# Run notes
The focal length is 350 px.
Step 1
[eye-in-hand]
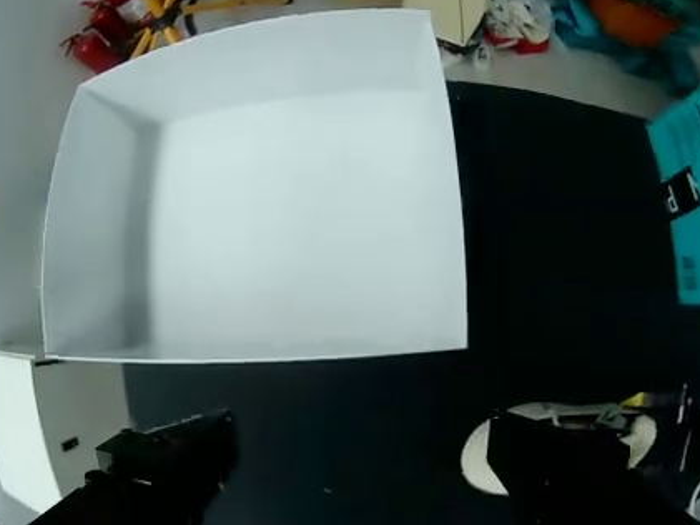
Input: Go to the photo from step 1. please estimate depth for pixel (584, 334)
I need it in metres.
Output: 0.346 metres
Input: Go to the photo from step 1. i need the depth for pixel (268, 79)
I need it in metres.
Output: 0.353 metres
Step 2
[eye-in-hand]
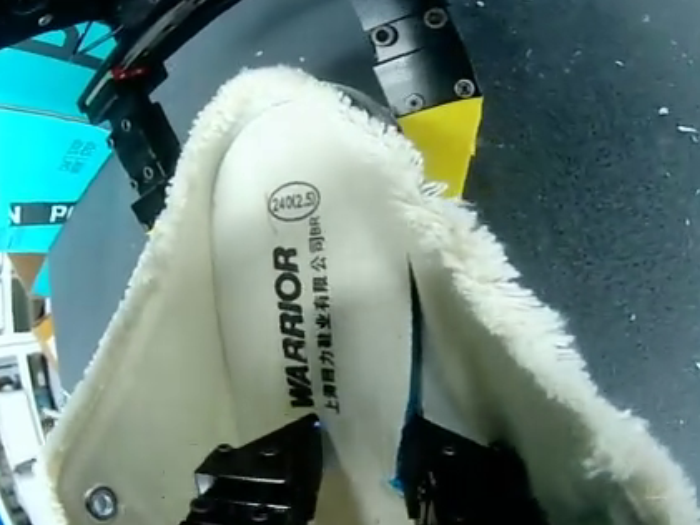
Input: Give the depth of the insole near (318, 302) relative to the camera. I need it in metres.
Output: 0.101 metres
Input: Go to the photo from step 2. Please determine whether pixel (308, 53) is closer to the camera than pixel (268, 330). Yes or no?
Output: no
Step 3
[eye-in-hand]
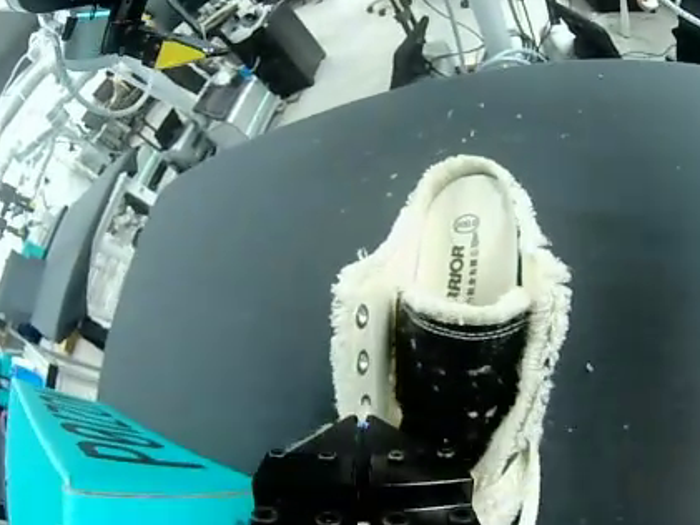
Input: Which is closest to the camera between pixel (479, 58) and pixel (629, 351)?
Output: pixel (629, 351)
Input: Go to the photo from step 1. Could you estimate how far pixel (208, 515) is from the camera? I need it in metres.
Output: 0.341 metres
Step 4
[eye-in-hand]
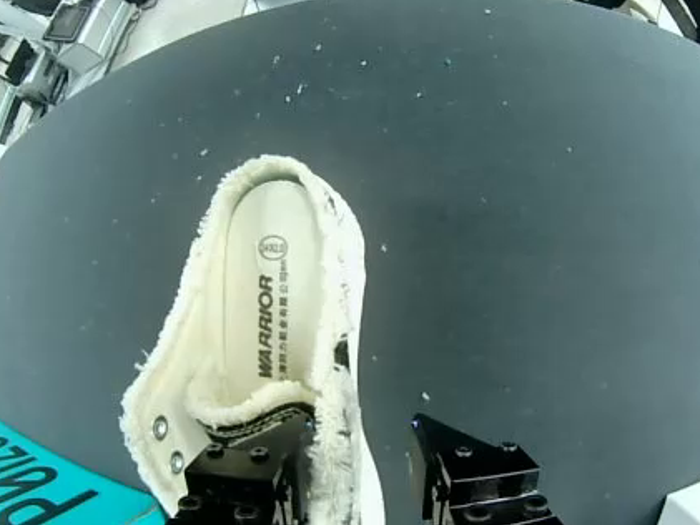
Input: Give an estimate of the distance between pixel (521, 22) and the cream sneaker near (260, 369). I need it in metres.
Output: 0.276 metres
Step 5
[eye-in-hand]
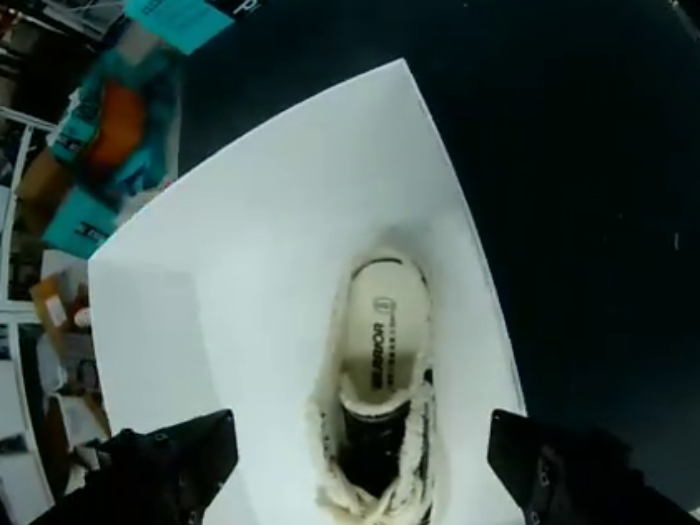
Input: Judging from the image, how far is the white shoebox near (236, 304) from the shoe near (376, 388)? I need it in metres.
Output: 0.171 metres
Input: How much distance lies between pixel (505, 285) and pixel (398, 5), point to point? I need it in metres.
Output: 0.329 metres
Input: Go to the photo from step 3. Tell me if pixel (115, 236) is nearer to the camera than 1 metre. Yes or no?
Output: no
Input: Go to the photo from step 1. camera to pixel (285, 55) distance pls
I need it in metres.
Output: 0.315 metres
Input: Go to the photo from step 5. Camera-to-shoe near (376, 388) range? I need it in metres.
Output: 0.257 metres
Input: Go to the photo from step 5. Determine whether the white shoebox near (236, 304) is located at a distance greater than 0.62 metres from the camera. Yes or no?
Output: no
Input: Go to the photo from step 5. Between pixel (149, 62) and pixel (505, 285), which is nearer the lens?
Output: pixel (505, 285)
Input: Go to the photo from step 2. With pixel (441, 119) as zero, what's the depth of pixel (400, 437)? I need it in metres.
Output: 0.023 metres
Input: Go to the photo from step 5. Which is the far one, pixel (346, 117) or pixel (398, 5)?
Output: pixel (398, 5)
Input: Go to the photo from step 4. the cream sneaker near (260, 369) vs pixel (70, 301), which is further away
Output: pixel (70, 301)
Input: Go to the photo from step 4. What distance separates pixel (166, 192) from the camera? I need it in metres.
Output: 0.221 metres
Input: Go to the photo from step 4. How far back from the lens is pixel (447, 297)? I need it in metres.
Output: 0.179 metres
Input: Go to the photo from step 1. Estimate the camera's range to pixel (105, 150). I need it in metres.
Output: 0.341 metres
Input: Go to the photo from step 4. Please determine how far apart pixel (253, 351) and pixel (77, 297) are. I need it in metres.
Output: 0.215 metres
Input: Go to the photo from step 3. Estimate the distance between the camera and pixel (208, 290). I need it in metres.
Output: 0.356 metres
